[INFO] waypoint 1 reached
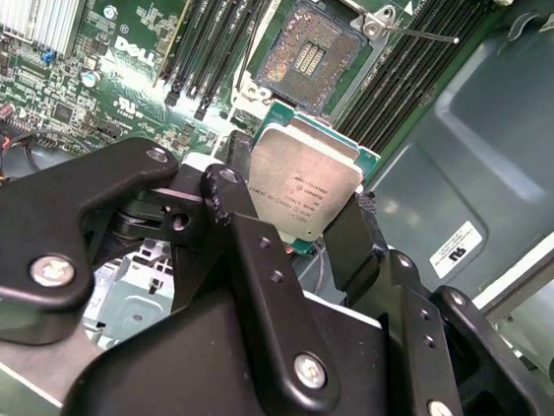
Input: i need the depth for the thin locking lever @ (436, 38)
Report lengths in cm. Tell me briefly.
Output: The thin locking lever @ (436, 38) sits about 24.2cm away.
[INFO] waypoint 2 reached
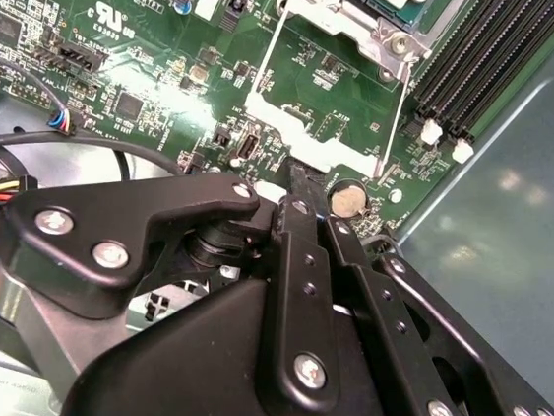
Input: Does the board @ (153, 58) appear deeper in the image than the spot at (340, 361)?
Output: Yes
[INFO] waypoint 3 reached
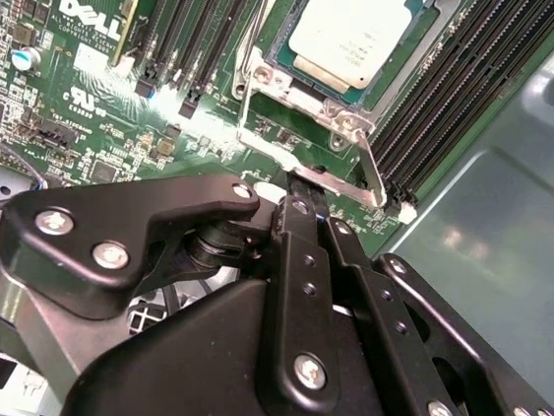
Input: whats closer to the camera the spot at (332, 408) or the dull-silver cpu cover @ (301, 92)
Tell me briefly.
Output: The spot at (332, 408) is nearer the lens.
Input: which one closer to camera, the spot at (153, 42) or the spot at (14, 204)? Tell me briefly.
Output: Closer: the spot at (14, 204)
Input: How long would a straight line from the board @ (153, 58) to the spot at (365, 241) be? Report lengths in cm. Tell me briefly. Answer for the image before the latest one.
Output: They're about 15.2cm apart.
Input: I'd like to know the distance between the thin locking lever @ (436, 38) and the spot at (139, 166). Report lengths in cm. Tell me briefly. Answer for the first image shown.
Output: ~22.1cm
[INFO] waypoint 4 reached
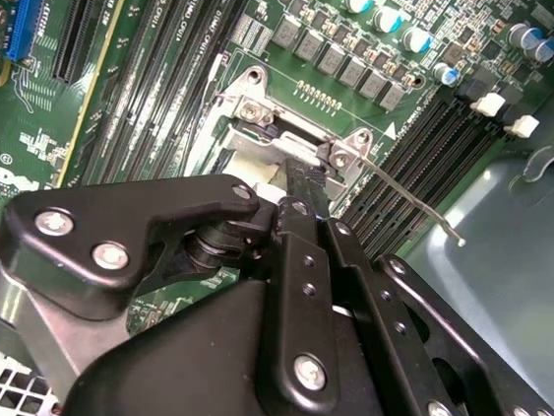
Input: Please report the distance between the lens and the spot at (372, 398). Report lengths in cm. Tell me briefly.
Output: Depth: 7.4cm.
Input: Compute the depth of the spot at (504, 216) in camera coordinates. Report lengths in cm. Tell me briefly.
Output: 17.8cm, roughly.
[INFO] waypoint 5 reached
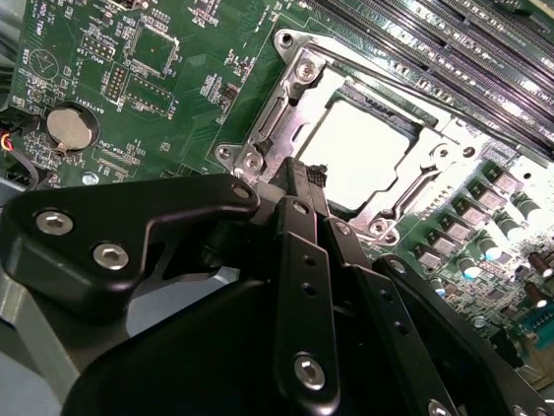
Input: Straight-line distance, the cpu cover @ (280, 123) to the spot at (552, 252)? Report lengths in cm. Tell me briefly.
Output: Around 15.7cm.
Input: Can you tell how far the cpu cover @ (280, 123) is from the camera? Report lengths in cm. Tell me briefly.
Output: The cpu cover @ (280, 123) sits about 16.3cm away.
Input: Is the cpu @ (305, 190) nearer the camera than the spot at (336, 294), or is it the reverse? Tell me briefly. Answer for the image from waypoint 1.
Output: That's the cpu @ (305, 190).
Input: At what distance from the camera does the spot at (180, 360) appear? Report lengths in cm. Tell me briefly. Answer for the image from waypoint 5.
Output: Roughly 6.4cm from the viewpoint.
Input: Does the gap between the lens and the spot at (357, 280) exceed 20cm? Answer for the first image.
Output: No
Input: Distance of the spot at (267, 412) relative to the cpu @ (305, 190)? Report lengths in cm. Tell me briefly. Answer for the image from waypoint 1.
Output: 9.7cm or so.
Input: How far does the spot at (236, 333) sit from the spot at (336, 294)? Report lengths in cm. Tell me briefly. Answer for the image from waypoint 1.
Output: 22.2cm
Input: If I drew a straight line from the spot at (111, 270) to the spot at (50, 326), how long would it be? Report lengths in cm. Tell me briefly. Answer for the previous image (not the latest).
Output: Around 1.3cm.
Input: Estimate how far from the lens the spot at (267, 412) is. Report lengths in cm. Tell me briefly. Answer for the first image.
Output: The camera is 6.0cm from the spot at (267, 412).
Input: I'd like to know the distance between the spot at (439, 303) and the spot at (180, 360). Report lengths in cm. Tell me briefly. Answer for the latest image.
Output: Straight line: 7.5cm.
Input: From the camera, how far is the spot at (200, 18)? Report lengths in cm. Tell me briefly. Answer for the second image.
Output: Estimated at 16.7cm.
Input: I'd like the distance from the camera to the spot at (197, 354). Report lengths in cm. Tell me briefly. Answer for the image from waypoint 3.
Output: About 6.4cm.
